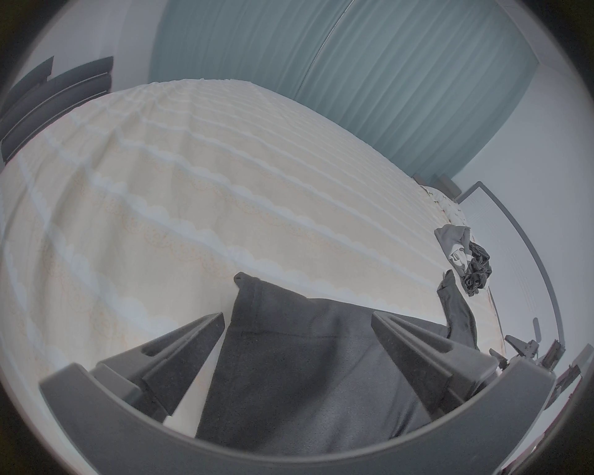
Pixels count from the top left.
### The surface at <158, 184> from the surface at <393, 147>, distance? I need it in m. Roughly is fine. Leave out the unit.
1.67

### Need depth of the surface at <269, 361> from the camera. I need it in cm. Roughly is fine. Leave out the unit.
9

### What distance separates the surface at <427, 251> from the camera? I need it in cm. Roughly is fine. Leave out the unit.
35

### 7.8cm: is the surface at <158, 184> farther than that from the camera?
Yes.

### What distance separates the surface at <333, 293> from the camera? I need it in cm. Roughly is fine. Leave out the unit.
16

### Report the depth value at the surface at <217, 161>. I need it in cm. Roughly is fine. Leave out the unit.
19

